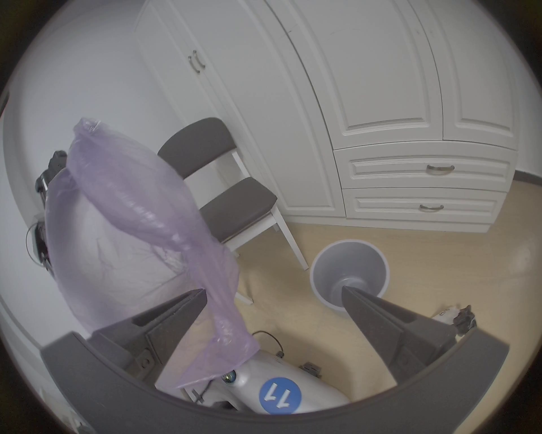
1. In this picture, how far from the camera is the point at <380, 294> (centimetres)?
27.9 centimetres
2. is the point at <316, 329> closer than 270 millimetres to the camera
no
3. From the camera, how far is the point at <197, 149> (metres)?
0.600 metres
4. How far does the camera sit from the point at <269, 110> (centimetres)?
49.7 centimetres
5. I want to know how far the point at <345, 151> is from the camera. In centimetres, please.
48.0 centimetres
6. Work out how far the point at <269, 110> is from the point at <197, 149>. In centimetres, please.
36.5 centimetres
